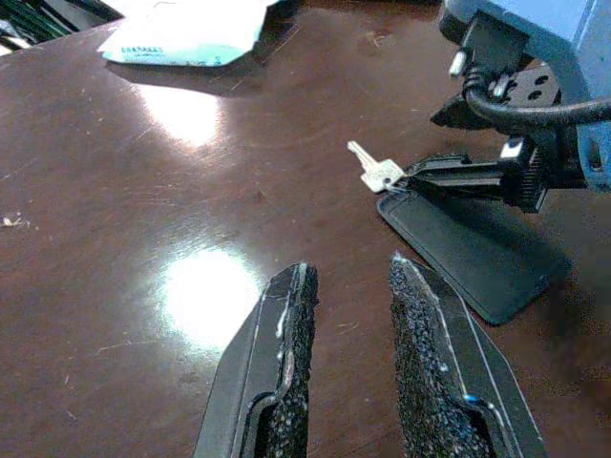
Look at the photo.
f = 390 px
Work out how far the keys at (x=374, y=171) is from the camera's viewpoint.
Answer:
27.3 cm
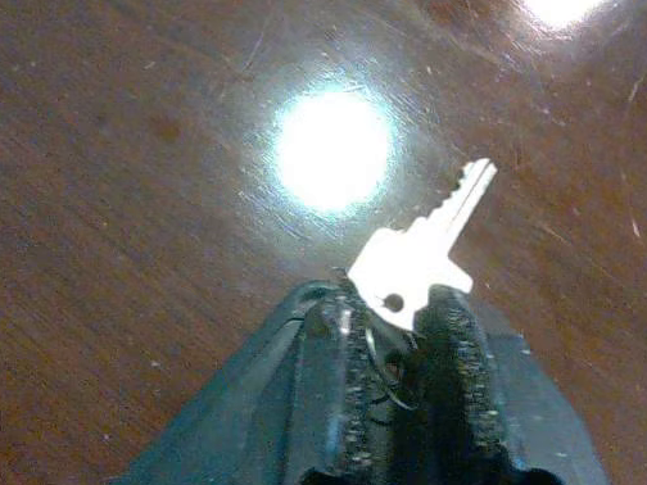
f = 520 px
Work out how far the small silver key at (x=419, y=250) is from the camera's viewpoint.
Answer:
11.3 cm
